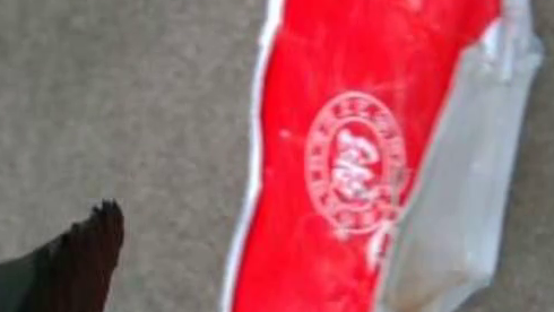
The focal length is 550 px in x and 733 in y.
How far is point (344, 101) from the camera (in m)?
0.197
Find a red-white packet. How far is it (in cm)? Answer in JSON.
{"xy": [400, 51], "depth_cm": 18.4}
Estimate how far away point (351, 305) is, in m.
0.206
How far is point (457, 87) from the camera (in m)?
0.153
